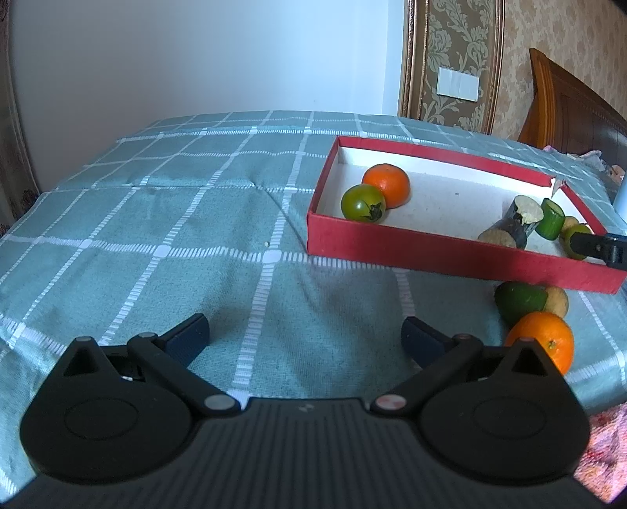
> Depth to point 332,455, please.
around 1.8 inches
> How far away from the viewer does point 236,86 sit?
around 29.3 inches
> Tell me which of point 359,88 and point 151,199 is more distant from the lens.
point 359,88
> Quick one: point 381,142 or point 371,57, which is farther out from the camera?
point 371,57
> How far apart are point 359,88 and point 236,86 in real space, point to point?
around 14.6 inches
